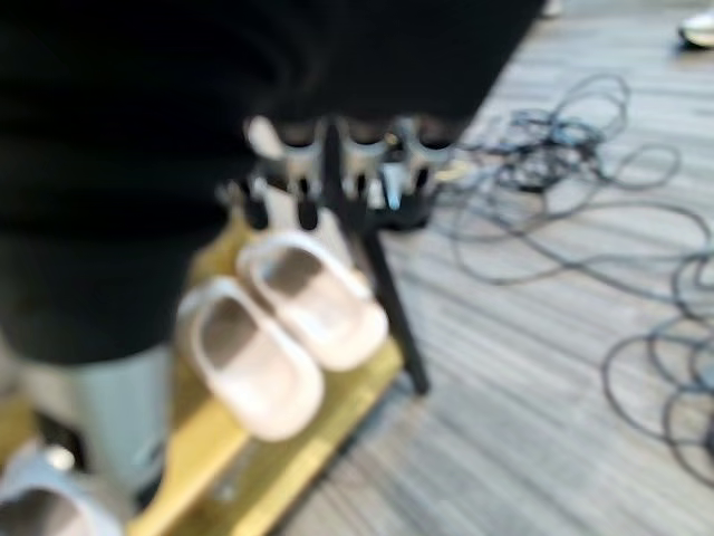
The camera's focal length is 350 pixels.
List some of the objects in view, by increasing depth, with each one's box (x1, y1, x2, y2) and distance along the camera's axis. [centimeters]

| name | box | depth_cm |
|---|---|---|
| white shoe | [176, 277, 324, 441] | 35.0 |
| white shoe | [237, 231, 388, 371] | 40.0 |
| black cable | [433, 75, 714, 488] | 88.9 |

